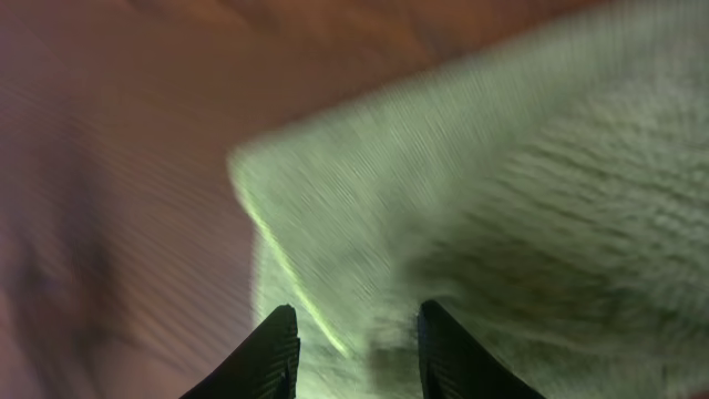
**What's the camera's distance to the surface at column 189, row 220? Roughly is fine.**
0.19 metres

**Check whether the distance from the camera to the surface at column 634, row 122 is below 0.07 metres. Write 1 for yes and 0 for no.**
0

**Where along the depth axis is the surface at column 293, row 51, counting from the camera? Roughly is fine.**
0.15 metres

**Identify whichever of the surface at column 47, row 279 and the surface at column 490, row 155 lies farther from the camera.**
The surface at column 47, row 279

